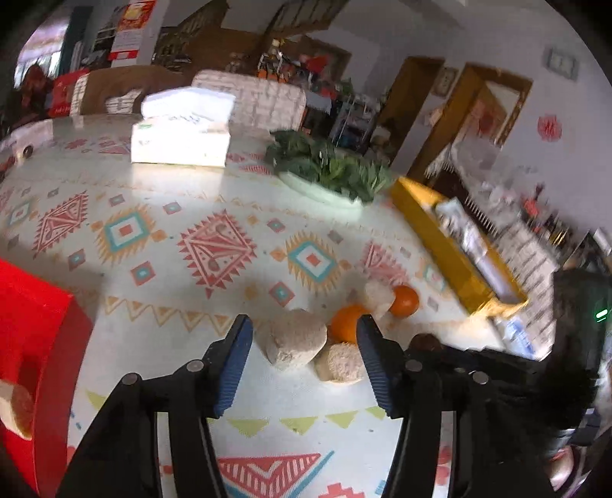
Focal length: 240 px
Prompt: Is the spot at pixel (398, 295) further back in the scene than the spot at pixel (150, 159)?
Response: No.

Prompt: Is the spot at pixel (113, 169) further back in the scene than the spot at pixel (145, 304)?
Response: Yes.

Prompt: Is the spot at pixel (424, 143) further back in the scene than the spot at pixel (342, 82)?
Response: No.

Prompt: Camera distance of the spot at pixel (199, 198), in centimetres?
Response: 23.5 centimeters.

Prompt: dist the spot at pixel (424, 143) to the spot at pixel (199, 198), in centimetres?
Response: 282.9 centimeters.

